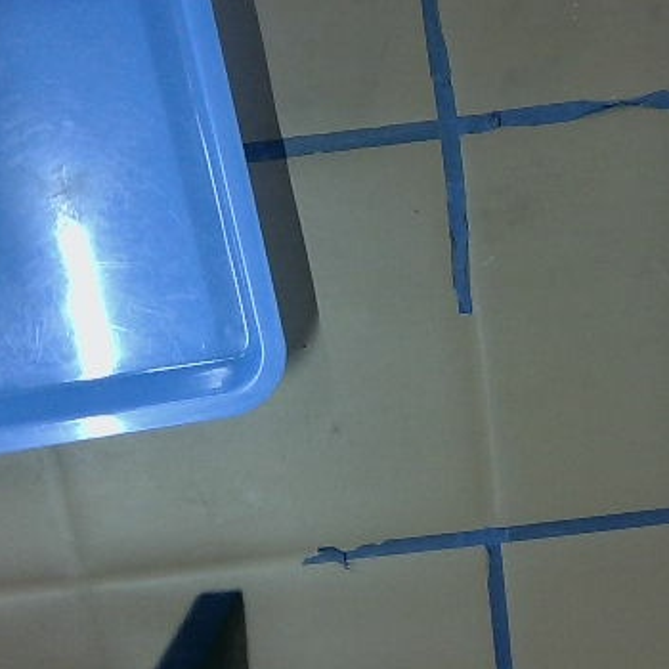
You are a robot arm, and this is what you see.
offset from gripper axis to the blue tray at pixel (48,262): 0.227m to the left, then 0.042m up
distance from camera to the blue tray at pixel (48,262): 0.476m
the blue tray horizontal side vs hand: left
